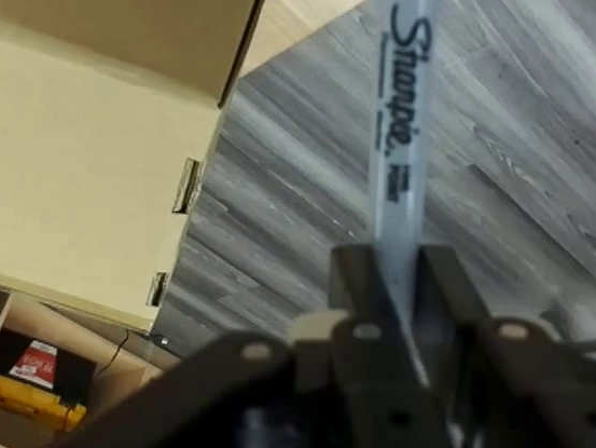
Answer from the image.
Q: the depth at the point at (326, 95)?
A: 1.77 m
Q: distance from camera to the pen located at (404, 66)?
A: 0.15 m
Q: camera to the point at (477, 245) distance pls
A: 2.08 m
Q: How far into the scene is the point at (24, 203), counting from the camera?
A: 0.43 m
Q: Estimate depth: the point at (119, 442).
A: 0.10 m
Q: How far would I have to move to get from the pen located at (404, 66) to the point at (326, 95) in a straight line?
A: 1.64 m
Q: The point at (559, 0) further away than the point at (358, 204)?
A: no
Q: Could you check if the point at (357, 60) is closer to the camera than 2.2 m?
A: yes
